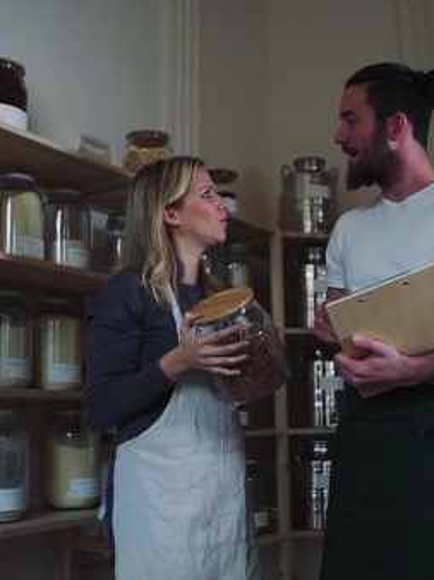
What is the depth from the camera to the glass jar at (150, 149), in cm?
230.3
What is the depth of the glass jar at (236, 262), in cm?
276.2
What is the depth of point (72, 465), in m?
1.964
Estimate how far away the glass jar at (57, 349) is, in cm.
198.9
